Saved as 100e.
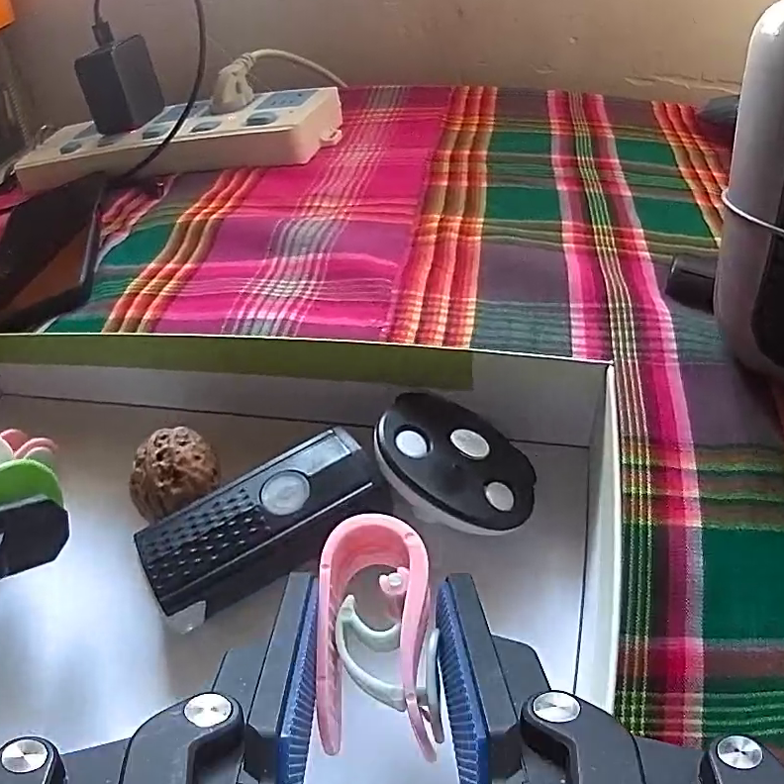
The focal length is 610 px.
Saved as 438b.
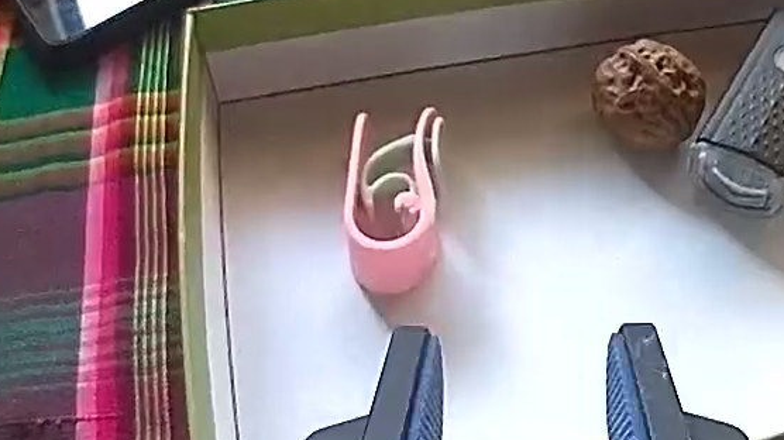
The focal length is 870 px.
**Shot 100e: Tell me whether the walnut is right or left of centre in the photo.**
left

